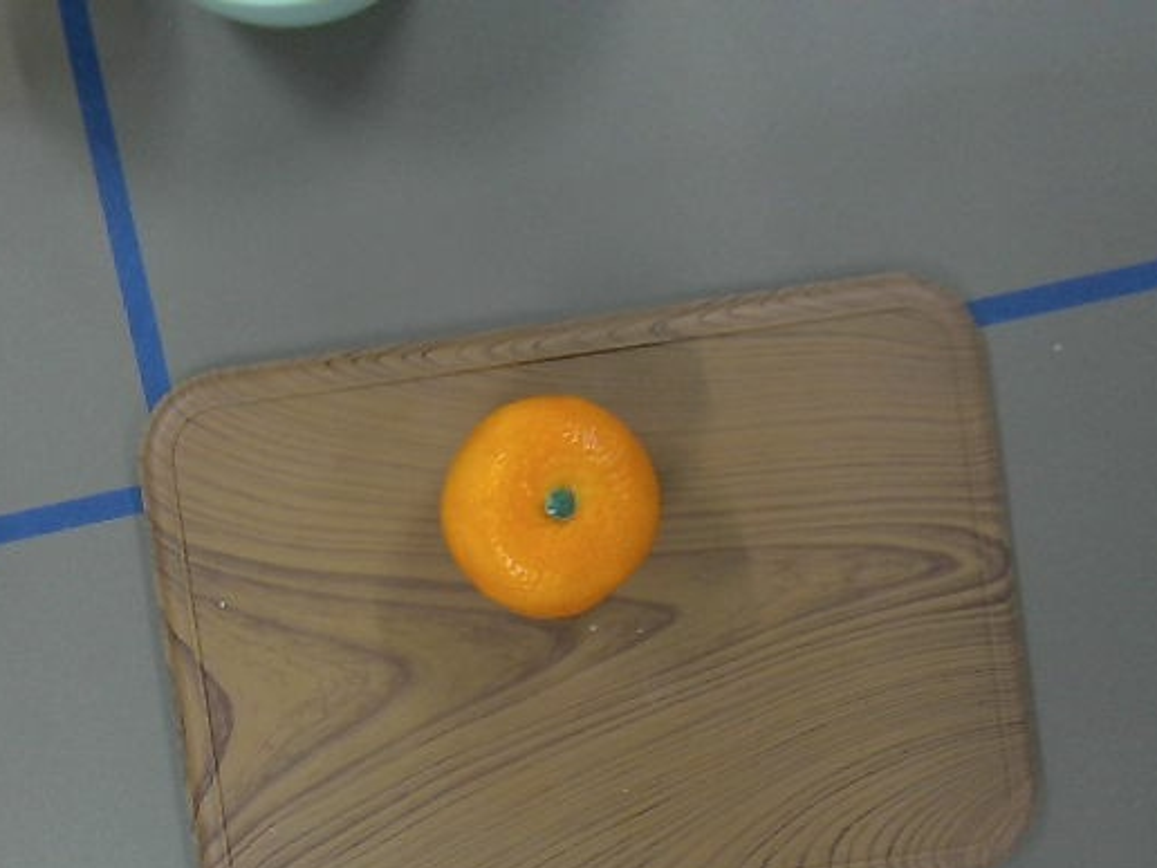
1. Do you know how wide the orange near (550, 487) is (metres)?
0.068 m
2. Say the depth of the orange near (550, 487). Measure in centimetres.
31.6 cm
